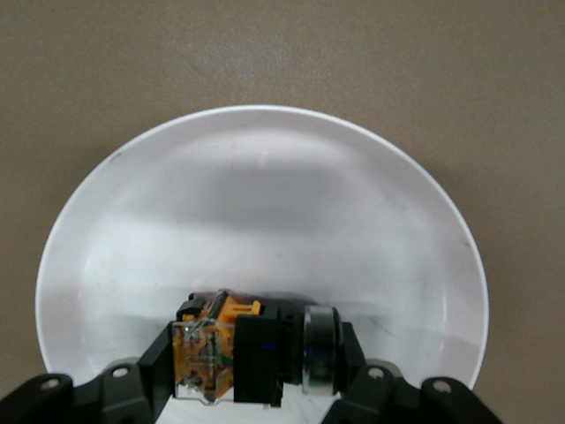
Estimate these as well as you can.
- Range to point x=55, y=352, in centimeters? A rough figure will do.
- roughly 14 centimeters
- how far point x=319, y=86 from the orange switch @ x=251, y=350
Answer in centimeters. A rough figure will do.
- roughly 11 centimeters
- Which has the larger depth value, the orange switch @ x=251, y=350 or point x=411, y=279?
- point x=411, y=279
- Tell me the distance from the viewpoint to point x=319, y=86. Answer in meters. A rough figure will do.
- roughly 0.14 meters
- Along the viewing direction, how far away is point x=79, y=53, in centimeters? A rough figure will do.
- roughly 13 centimeters
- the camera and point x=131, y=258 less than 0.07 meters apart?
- no
